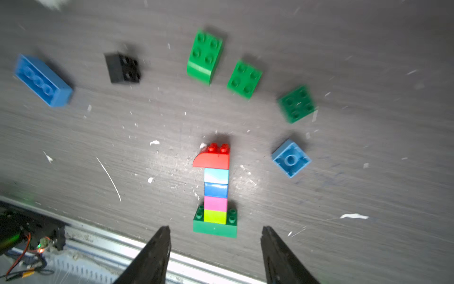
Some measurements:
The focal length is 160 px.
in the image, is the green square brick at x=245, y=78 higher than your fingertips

Yes

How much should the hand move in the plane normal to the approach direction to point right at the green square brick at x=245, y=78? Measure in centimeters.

right 2.8; up 6.8

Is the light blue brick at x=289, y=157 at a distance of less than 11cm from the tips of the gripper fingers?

No

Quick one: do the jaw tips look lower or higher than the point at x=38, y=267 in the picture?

Higher

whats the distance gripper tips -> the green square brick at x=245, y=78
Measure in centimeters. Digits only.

15.3

